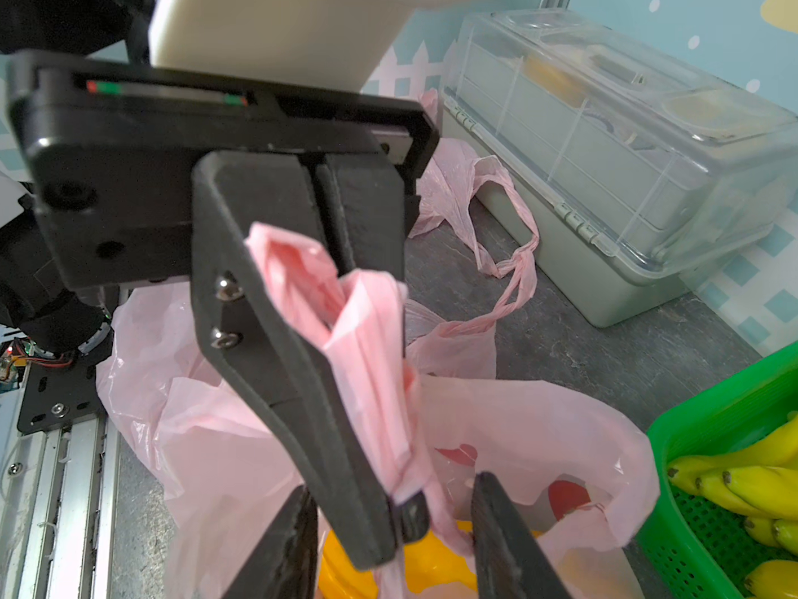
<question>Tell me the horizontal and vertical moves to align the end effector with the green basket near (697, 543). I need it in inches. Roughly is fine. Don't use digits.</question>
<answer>Right eight inches, down six inches.</answer>
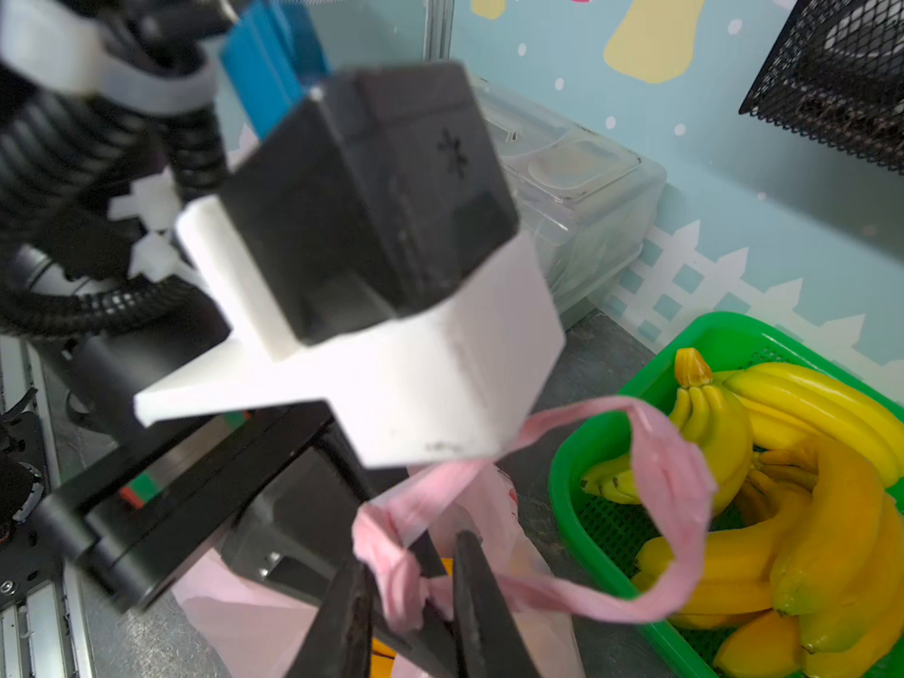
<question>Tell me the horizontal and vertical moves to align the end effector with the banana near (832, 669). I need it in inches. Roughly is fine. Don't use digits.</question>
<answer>Right twelve inches, down nine inches.</answer>
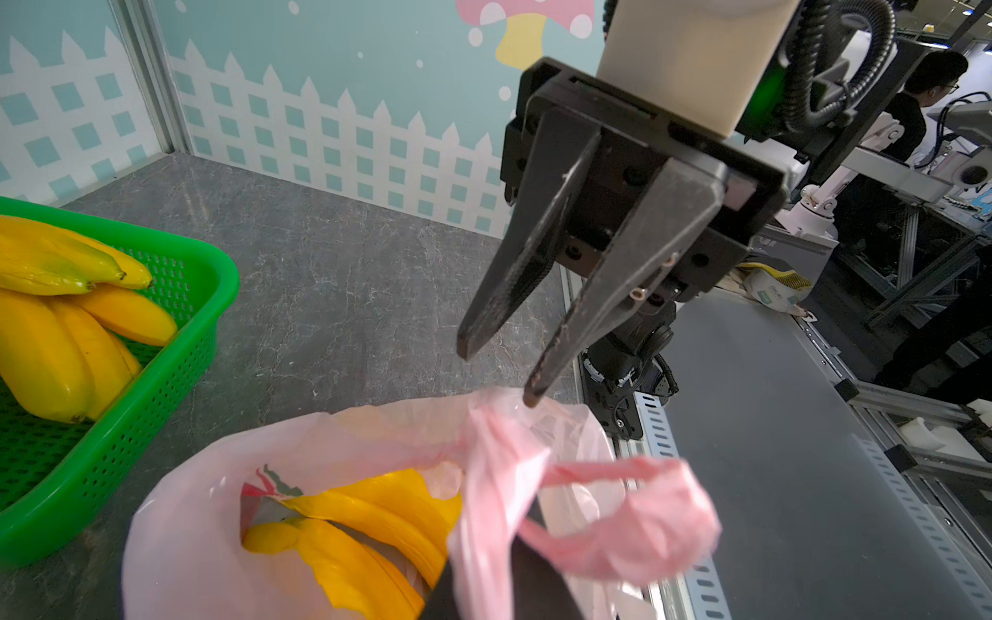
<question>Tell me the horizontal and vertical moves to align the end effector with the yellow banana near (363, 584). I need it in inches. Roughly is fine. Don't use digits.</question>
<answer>Left four inches, down seven inches.</answer>
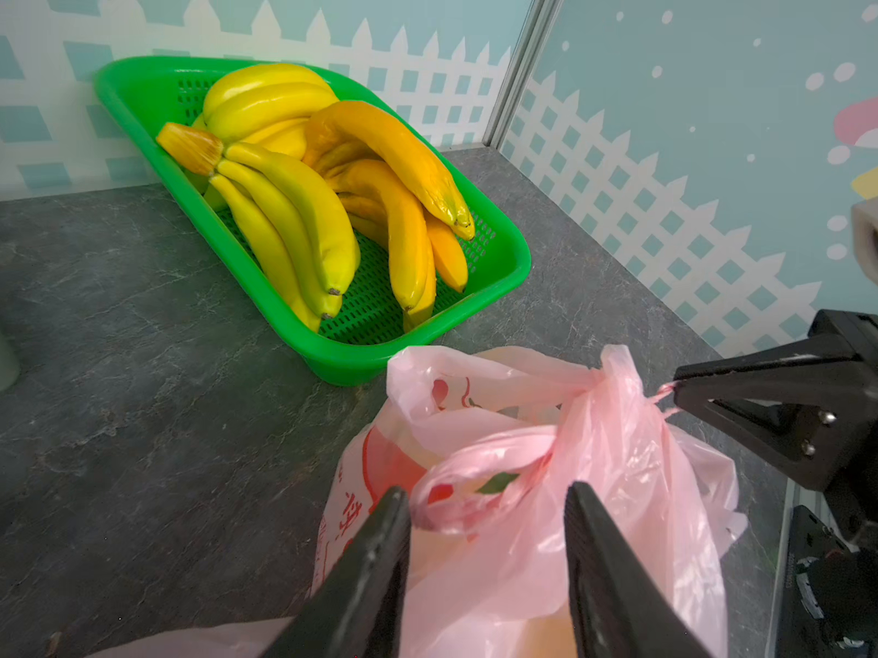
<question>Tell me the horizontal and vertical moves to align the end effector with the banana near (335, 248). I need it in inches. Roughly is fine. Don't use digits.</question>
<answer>Left five inches, up zero inches.</answer>
